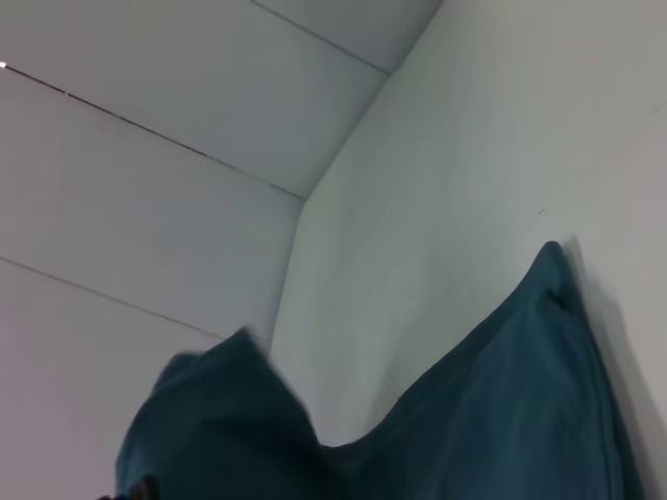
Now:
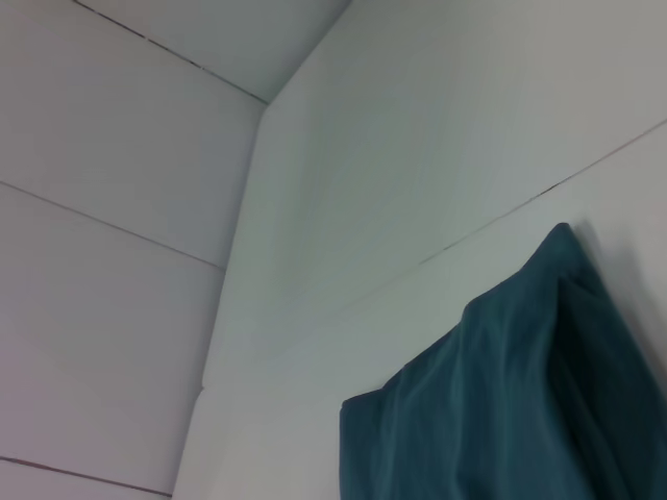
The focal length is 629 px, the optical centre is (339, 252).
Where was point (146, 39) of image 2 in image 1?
[195, 149]
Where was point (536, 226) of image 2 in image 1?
[529, 256]
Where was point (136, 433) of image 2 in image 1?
out of view
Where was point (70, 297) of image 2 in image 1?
[118, 383]
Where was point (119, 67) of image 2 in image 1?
[170, 174]
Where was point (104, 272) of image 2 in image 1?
[151, 359]
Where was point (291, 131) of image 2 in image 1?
[325, 220]
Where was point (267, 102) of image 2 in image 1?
[305, 199]
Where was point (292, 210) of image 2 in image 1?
[325, 289]
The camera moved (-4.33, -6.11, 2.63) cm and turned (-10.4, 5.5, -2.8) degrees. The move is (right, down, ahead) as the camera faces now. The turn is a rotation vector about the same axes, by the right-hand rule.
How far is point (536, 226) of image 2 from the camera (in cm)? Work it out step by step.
In image 1: (529, 256)
Lens distortion: small
With the camera's turn undone = (529, 256) rotated by (10.4, -5.5, 2.8) degrees = (469, 150)
Parallax in y = 150 - 226 = -76 px
Pixels from centre = 150 - 252 = -102 px
Depth = (focal length * move down - pixels from centre * move ahead) / parallax = (629 * (-6.11) - (-102) * 2.63) / (-76) = (-3843.19 - (-268.26)) / (-76) = -3574.93 / (-76) = 47.0 cm
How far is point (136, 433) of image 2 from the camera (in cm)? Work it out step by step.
In image 1: out of view, so can't triangulate
Depth by eye ≈ 94.5 cm
